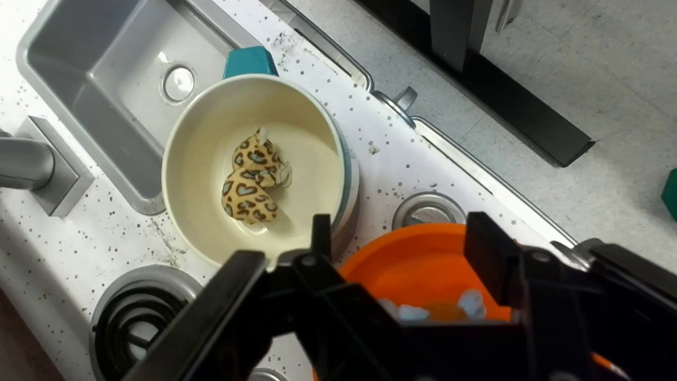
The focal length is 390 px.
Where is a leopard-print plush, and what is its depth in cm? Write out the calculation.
Pixel: (259, 168)
Edge pixels: (243, 221), (268, 140)
Size in pixels = √((268 - 243)² + (221 - 140)²) = 85 px
Physical size ≈ 5.9 cm
Distance = focal length × physical size / size in pixels = 390 × 5.9 / 85 = 27.1 cm
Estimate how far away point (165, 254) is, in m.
0.358
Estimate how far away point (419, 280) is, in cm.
27.5
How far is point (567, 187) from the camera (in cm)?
78.3
